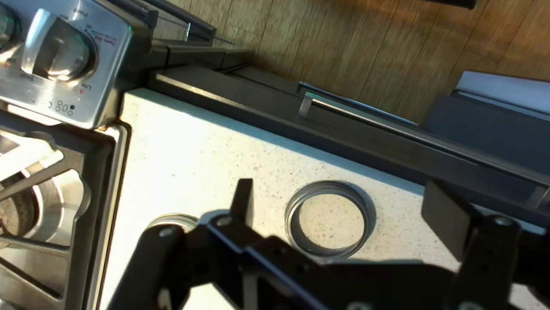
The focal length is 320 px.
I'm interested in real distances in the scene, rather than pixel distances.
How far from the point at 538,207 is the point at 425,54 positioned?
889 mm

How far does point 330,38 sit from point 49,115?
1011mm

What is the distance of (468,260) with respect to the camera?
0.087 metres

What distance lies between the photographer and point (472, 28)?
3.550ft

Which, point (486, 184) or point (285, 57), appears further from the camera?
point (285, 57)

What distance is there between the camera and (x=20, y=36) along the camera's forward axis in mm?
283

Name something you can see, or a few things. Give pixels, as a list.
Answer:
- dark metal ring [330, 187]

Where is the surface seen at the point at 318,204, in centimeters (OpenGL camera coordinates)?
(4.3, -5.0, -33.2)

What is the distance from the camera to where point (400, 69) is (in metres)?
1.148

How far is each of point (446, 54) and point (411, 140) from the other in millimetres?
917

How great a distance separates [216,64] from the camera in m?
0.629

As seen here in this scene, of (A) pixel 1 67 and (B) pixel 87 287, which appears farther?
(B) pixel 87 287

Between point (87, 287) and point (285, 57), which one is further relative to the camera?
point (285, 57)

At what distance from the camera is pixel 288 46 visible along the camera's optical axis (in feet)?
3.782

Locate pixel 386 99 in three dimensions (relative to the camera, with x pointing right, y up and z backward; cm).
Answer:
(41.2, 21.5, -118.8)

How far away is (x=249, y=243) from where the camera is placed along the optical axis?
95 millimetres

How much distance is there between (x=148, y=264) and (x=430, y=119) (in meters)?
1.204

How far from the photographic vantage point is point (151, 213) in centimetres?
35.0
